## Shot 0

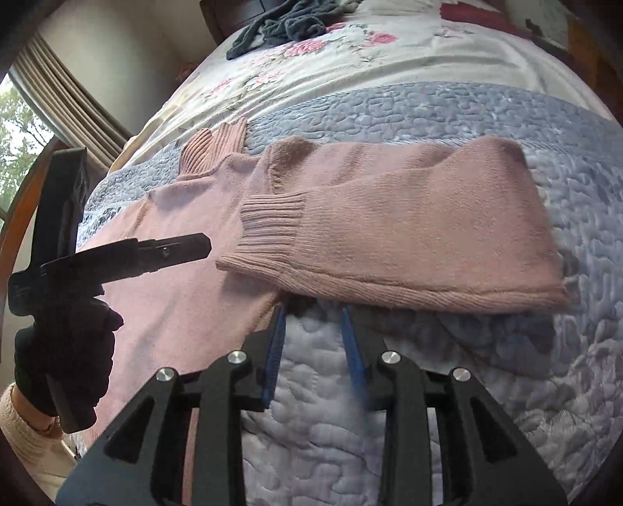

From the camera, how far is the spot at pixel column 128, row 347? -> around 222 mm
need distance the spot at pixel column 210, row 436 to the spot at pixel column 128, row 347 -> around 286 mm
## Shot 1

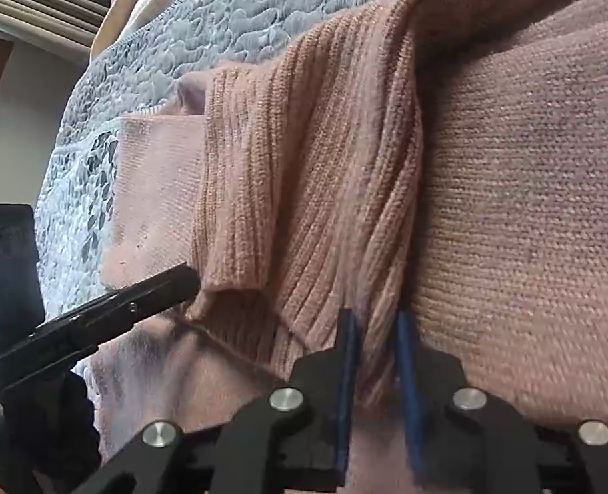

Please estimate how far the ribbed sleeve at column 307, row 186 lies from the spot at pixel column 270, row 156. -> around 18 mm
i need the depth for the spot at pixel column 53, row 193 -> around 665 mm
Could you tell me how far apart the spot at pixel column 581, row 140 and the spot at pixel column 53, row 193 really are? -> around 802 mm
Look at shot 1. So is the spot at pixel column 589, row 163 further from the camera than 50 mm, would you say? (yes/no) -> yes
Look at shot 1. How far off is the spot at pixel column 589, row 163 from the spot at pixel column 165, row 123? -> around 291 mm
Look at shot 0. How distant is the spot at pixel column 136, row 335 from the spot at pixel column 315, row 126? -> around 362 mm
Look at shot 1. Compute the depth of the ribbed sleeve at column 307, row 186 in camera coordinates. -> around 146 mm
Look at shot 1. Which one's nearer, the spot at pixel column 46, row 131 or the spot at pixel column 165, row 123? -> the spot at pixel column 165, row 123
